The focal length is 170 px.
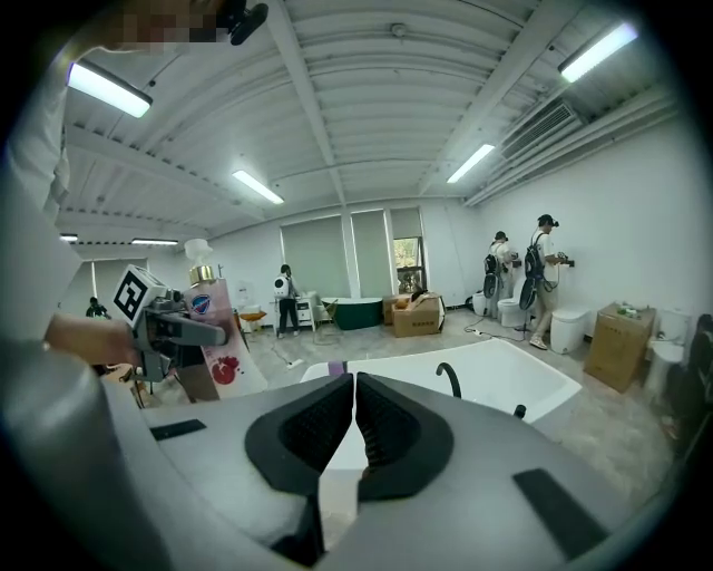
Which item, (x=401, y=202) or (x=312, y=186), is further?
(x=401, y=202)

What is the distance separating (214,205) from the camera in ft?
8.67

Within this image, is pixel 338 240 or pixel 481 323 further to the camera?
pixel 338 240

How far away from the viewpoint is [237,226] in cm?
361.9

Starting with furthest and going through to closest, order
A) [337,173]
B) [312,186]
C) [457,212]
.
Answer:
[457,212] > [312,186] > [337,173]

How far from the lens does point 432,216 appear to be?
3764mm

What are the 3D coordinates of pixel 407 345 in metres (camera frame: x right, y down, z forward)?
(0.795, 0.915, 2.512)

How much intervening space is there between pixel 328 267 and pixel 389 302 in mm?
1684

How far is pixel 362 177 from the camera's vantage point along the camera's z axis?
114.35 inches

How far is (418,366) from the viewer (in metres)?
1.09

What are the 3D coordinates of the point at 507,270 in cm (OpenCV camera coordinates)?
(290.2, -32.0, 259.4)

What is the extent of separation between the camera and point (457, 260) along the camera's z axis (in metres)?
3.82

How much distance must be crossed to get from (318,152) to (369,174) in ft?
3.76

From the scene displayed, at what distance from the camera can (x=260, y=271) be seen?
3.89m

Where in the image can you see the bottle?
(212, 322)

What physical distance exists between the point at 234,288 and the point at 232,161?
3233 millimetres

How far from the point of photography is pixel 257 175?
2.18 meters

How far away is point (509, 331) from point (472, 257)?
226.5 cm
